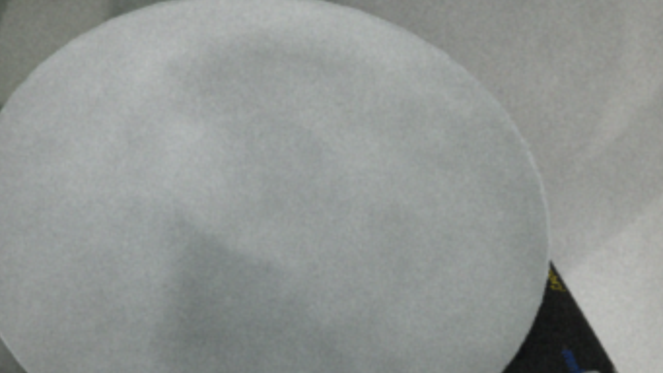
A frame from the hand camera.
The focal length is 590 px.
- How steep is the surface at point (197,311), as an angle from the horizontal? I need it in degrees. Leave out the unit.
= 38
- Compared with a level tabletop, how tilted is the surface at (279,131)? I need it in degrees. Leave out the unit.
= 0
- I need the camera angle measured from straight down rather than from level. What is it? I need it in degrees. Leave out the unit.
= 29
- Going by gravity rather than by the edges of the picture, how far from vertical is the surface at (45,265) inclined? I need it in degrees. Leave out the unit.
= 38
